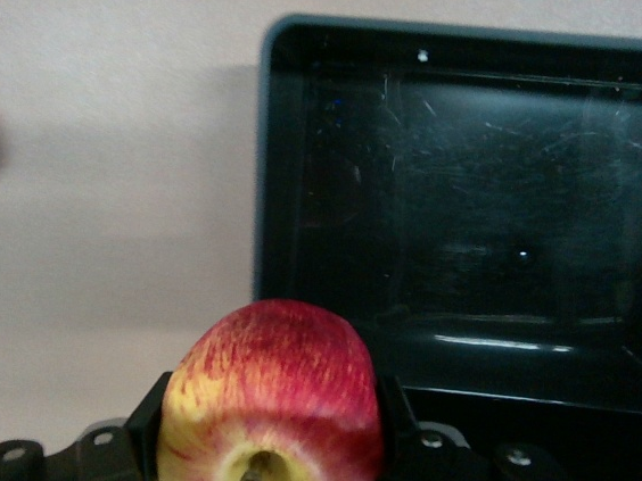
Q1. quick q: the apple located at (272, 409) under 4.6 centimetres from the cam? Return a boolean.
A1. false

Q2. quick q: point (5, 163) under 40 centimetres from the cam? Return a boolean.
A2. true

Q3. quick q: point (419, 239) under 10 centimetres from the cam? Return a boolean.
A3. false

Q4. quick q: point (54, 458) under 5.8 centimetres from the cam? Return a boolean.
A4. false

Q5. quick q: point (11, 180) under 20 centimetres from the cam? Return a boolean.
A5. false

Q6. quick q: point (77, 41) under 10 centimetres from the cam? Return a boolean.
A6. false

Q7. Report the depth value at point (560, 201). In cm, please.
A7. 27.9

